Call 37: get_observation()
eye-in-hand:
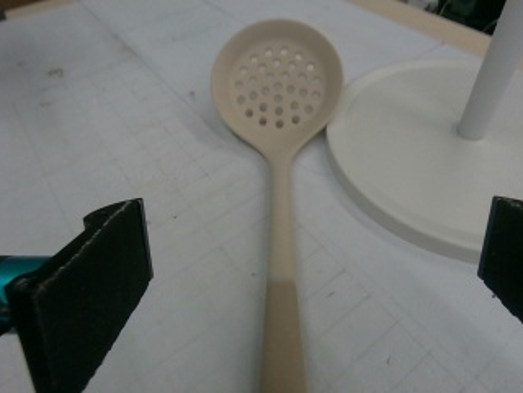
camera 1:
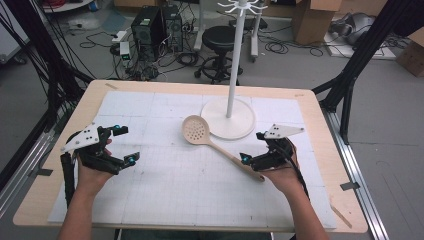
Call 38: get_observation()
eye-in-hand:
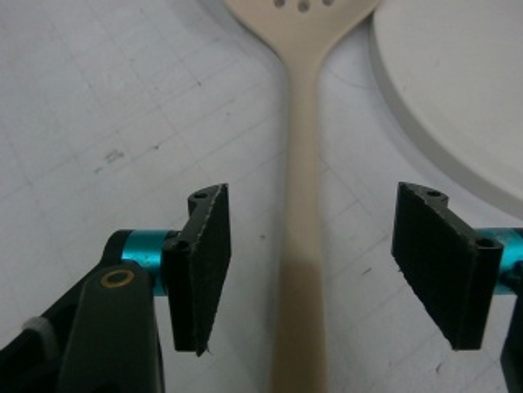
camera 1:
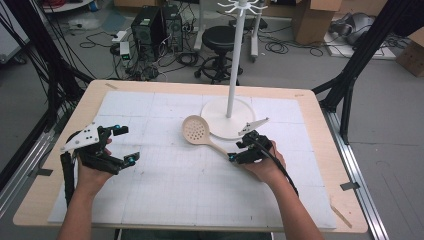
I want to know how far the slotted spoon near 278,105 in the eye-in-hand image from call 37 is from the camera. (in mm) About 279 mm from the camera.
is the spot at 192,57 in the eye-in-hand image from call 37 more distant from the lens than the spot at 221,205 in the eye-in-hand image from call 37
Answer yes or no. Yes.
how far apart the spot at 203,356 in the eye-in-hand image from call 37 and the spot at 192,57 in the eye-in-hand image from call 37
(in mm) Estimated: 296 mm.
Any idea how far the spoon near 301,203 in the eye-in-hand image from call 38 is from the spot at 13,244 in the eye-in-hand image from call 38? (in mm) They're about 129 mm apart.
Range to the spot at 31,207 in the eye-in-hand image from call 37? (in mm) It's roughly 251 mm from the lens.
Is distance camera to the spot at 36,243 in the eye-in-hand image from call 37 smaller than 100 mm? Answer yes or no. No.
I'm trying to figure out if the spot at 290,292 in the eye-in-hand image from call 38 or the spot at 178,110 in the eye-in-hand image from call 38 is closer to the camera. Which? Closer: the spot at 290,292 in the eye-in-hand image from call 38
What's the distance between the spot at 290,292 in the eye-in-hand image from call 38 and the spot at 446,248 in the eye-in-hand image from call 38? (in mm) It comes to 73 mm.
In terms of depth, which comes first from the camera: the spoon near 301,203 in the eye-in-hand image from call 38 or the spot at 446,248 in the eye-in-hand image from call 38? The spot at 446,248 in the eye-in-hand image from call 38, I think.
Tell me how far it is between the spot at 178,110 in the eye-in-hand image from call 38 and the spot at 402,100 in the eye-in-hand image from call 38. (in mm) About 107 mm apart.
